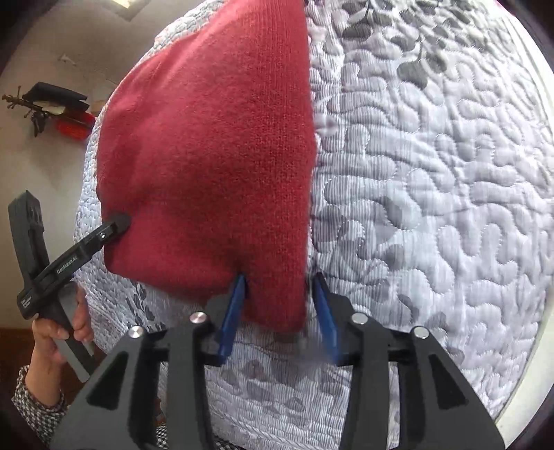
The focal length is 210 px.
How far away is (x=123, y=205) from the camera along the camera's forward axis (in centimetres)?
16.1

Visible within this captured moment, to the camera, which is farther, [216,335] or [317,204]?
[317,204]

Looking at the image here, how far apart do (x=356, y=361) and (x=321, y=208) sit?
93 mm

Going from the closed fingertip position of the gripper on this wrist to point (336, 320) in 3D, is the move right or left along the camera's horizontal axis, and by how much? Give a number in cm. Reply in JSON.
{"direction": "right", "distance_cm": 2.2}

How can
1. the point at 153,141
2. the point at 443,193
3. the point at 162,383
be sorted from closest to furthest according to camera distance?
the point at 443,193 → the point at 153,141 → the point at 162,383

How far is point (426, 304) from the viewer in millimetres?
105

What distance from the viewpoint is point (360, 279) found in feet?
0.406

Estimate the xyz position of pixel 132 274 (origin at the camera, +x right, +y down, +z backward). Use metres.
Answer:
(-0.137, 0.040, -0.164)

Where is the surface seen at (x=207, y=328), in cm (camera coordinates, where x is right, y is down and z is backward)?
(-2.8, 3.7, -7.4)

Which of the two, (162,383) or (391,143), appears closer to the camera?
(391,143)

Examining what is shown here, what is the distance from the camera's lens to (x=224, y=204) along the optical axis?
0.389 feet

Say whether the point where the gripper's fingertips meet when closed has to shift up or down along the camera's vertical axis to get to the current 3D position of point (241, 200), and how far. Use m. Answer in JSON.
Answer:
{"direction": "up", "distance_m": 0.053}

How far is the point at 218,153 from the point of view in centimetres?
11.1

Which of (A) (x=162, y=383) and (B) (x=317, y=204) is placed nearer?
(B) (x=317, y=204)

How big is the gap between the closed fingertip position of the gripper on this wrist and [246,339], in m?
0.063

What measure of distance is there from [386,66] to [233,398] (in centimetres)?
31.7

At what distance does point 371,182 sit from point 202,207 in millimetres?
105

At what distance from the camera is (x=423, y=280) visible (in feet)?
0.351

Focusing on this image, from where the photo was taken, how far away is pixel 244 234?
0.381 feet

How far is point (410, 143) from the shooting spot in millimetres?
111

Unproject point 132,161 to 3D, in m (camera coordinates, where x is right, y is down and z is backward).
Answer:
(-0.130, -0.063, -0.151)

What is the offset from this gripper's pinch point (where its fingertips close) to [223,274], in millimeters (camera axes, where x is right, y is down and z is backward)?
(-35, -10, 0)

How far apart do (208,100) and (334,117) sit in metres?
0.084

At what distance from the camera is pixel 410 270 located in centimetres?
11.1

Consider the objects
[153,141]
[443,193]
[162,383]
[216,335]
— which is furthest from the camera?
[162,383]

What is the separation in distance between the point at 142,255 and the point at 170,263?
0.038 m

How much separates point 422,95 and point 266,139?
0.117 m
